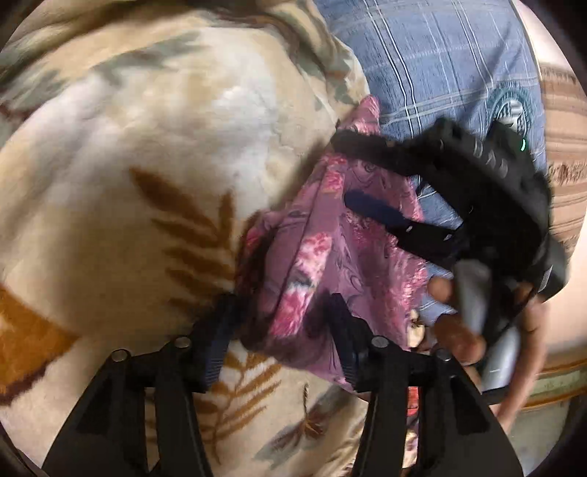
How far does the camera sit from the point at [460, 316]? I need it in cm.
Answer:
10.4 cm
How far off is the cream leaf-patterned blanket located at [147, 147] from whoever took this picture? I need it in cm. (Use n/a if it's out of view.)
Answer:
8.0 cm
